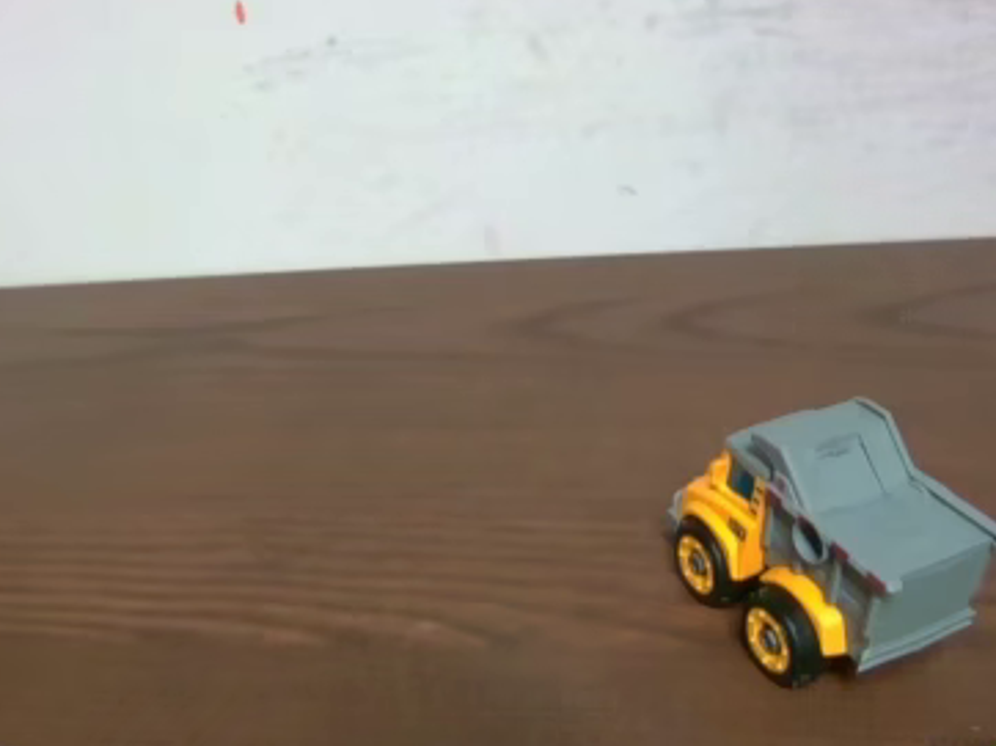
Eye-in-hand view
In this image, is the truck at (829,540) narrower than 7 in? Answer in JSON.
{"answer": true}
